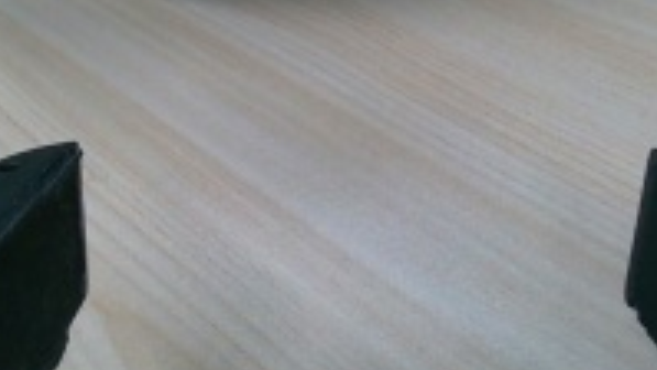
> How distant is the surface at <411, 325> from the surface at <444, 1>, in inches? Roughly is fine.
3 inches
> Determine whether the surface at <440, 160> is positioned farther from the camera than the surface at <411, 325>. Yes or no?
Yes
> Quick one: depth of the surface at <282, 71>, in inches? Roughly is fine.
7 inches
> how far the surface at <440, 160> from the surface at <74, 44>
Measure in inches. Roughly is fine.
4 inches
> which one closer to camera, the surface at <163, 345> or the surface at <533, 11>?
The surface at <163, 345>
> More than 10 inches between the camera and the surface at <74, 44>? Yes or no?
No
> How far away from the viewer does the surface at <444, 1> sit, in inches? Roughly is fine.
7 inches
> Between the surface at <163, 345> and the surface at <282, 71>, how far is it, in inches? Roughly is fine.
3 inches
